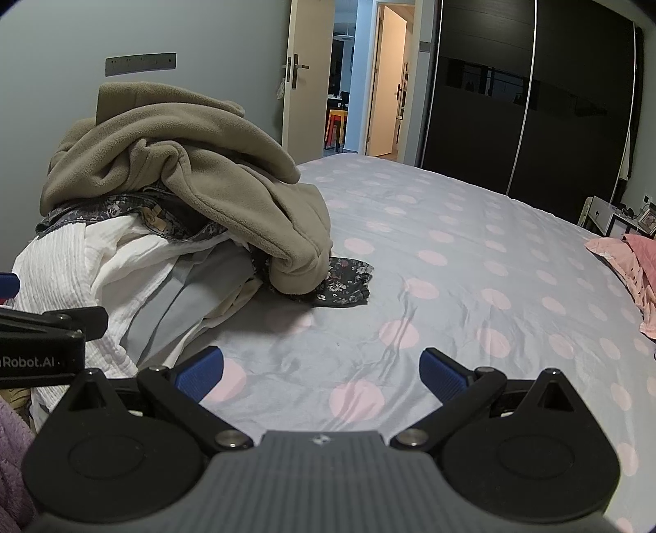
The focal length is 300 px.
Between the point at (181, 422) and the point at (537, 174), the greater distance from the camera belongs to the point at (537, 174).
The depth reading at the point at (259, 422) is 32.7 cm.
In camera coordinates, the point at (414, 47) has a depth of 184.4 cm.
